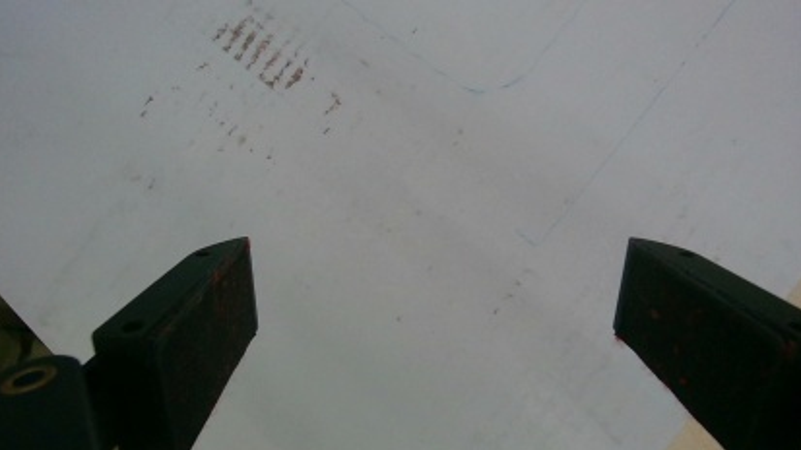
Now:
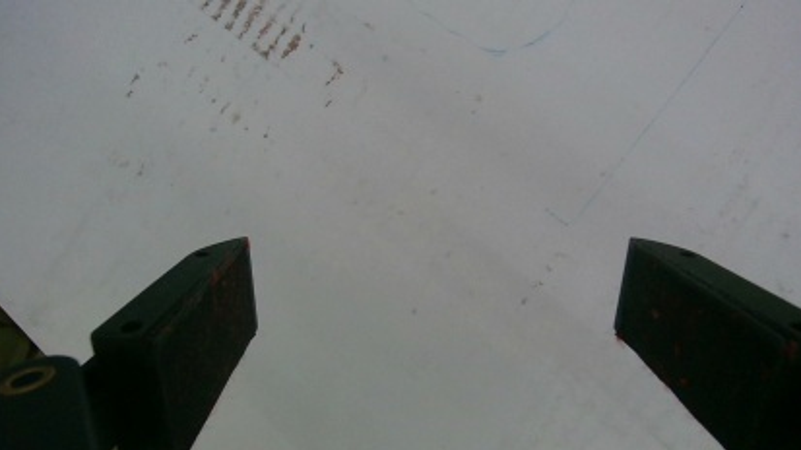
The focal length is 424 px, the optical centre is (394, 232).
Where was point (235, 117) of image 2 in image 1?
[241, 139]
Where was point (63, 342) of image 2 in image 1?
[70, 342]
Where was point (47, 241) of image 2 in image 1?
[59, 247]
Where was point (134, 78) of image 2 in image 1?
[149, 100]
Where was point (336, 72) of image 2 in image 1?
[334, 103]
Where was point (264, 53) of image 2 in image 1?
[270, 83]
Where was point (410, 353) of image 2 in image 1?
[394, 356]
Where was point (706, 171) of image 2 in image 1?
[653, 202]
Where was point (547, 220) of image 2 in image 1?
[518, 240]
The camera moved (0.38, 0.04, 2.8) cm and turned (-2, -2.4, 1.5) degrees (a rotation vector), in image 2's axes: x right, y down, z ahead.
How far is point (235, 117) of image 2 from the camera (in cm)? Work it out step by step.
In image 1: (241, 139)
Lens distortion: small
Without the rotation = (241, 139) rotated by (2, 2.4, -1.5) degrees = (257, 129)
Parallax in x = 257 - 235 = 22 px
Pixels from centre = 257 - 394 = -137 px
Depth = (focal length · move right - pixels from centre · move ahead) / parallax = (424 · 0.38 - (-137) · 2.8) / 22 = (161.12 - (-383.6)) / 22 = 544.72 / 22 = 24.8 cm
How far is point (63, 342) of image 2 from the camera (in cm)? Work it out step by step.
In image 1: (70, 342)
Lens distortion: small
Without the rotation = (70, 342) rotated by (2, 2.4, -1.5) degrees = (102, 331)
Parallax in x = 102 - 63 = 39 px
Pixels from centre = 102 - 394 = -292 px
Depth = (focal length · move right - pixels from centre · move ahead) / parallax = (424 · 0.38 - (-292) · 2.8) / 39 = (161.12 - (-817.6)) / 39 = 978.72 / 39 = 25.1 cm
